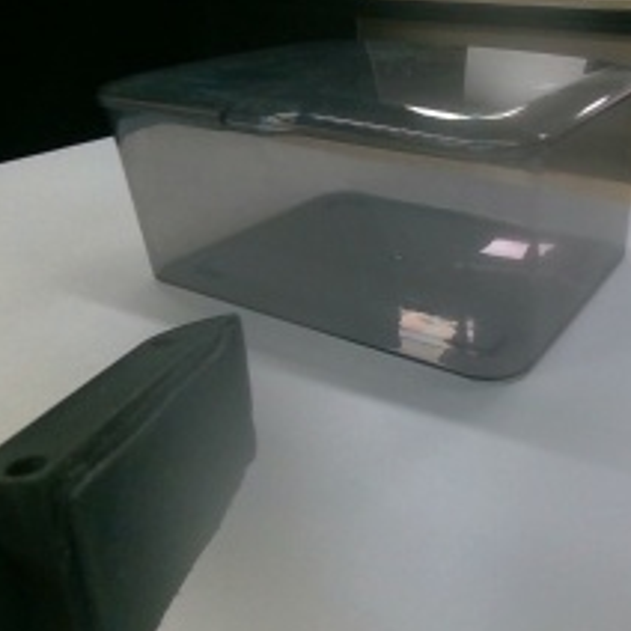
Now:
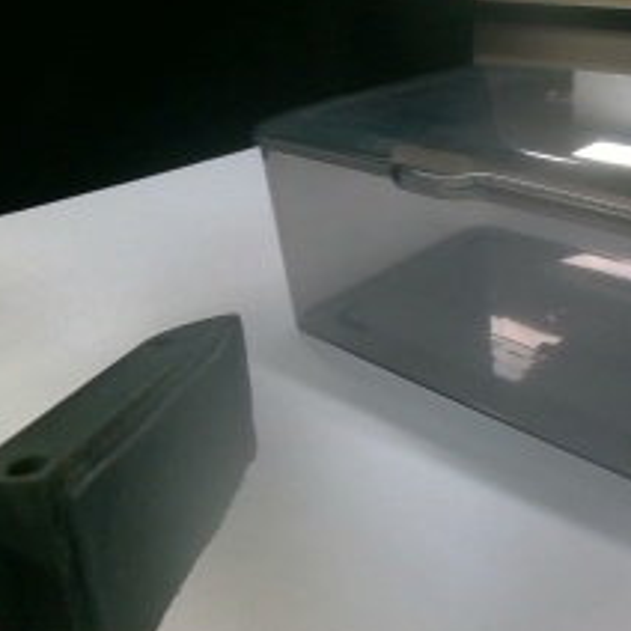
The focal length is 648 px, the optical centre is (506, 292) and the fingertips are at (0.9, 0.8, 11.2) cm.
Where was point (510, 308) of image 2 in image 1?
[357, 253]
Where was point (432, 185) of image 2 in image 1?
[251, 124]
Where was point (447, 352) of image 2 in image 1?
[296, 289]
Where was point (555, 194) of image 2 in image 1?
[357, 126]
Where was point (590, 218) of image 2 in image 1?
[384, 142]
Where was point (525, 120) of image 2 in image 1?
[344, 74]
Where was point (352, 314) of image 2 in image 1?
[210, 265]
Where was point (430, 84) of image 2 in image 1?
[271, 54]
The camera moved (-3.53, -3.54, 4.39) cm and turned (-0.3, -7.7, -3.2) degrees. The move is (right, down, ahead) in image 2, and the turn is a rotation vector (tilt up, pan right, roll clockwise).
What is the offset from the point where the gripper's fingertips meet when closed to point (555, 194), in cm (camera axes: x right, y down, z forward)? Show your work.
In image 1: (357, 126)
Lens distortion: small
With the camera's turn undone = (357, 126) rotated by (0.3, 7.7, 3.2) degrees = (456, 120)
Shift in x = 456 - 555 = -99 px
Pixels from centre = 456 - 506 = -50 px
Depth = (focal length * move right - pixels from centre * move ahead) / shift = (648 * (-3.53) - (-50) * 4.39) / (-99) = (-2287.44 - (-219.5)) / (-99) = -2067.94 / (-99) = 20.9 cm
Right of the camera = (x - centre x) * depth / focal length = (555 - 506) * 20.9 / 648 = 1.6 cm
Down from the camera = (y - centre y) * depth / focal length = (194 - 292) * 20.9 / 648 = -3.2 cm
From the fingertips = (right, down, depth) - fingertips = (1.6, -3.2, 20.9) - (0.9, 0.8, 11.2) = (0.7, -4.0, 9.7) cm
Would closing now pinch that exact spot? no
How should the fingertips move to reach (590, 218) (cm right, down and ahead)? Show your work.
In image 1: (384, 142)
Lens distortion: small
With the camera's turn undone = (384, 142) rotated by (0.3, 7.7, 3.2) degrees = (481, 137)
Shift in x = 481 - 590 = -109 px
Pixels from centre = 481 - 506 = -25 px
Depth = (focal length * move right - pixels from centre * move ahead) / shift = (648 * (-3.53) - (-25) * 4.39) / (-109) = (-2287.44 - (-109.75)) / (-109) = -2177.69 / (-109) = 20.0 cm
Right of the camera = (x - centre x) * depth / focal length = (590 - 506) * 20.0 / 648 = 2.6 cm
Down from the camera = (y - centre y) * depth / focal length = (218 - 292) * 20.0 / 648 = -2.3 cm
From the fingertips = (right, down, depth) - fingertips = (2.6, -2.3, 20.0) - (0.9, 0.8, 11.2) = (1.7, -3.1, 8.8) cm
Would closing now pinch that exact spot? no
